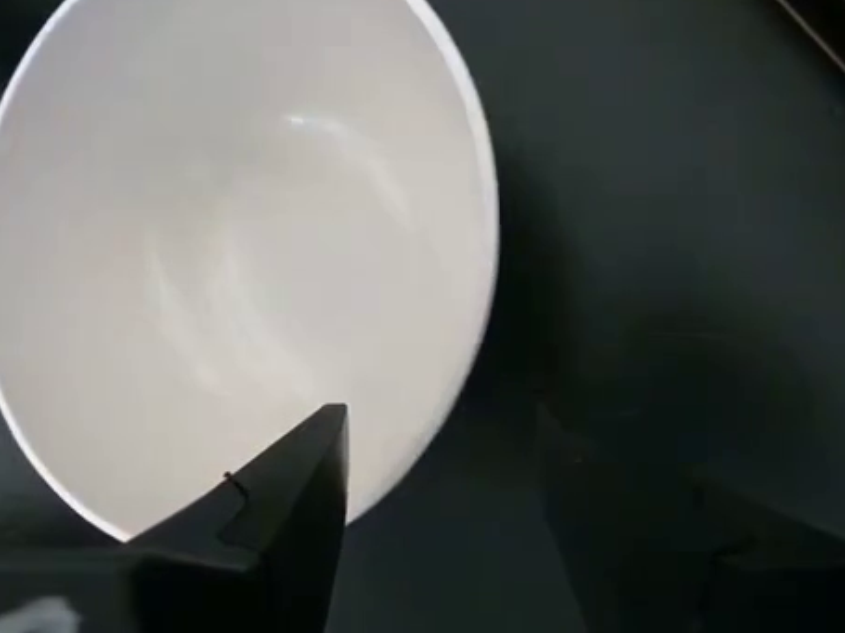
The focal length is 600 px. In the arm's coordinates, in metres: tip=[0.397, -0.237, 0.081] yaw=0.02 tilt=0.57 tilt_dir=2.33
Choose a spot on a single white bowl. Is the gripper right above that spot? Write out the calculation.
Single white bowl: at (233, 247)
Where the gripper would land: (522, 399)
Gap right in the image ≈ -0.091 m
Gap up in the image ≈ 0.049 m
Image right, in the arm's axes = (cos(yaw), sin(yaw)) = (cos(0.02), sin(0.02)) = (1.000, 0.020)
Image up, in the arm's axes = (-sin(yaw), cos(yaw)) = (-0.020, 1.000)
Move = gap right · image right + gap up · image up = -0.091 · (1.000, 0.020) + 0.049 · (-0.020, 1.000) = (-0.092, 0.047) m
New position = tip + move = (0.397, -0.237) + (-0.092, 0.047) = (0.305, -0.190) m
Distance to move = √((-0.092)² + 0.047²) = 0.103 m
Lined up (within 0.02 m)? 0.103 ≥ 0.02, so no
